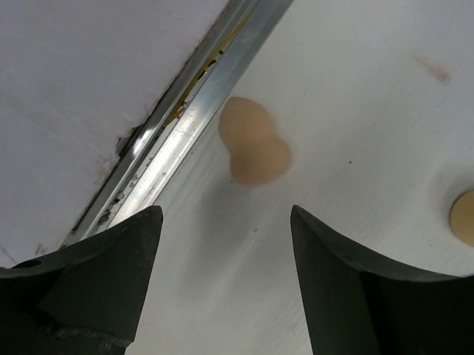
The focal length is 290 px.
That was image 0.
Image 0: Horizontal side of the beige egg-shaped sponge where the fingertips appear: left
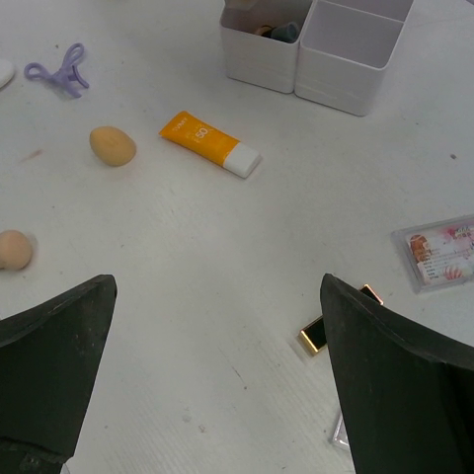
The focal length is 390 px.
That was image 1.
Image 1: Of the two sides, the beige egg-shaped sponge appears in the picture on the left.
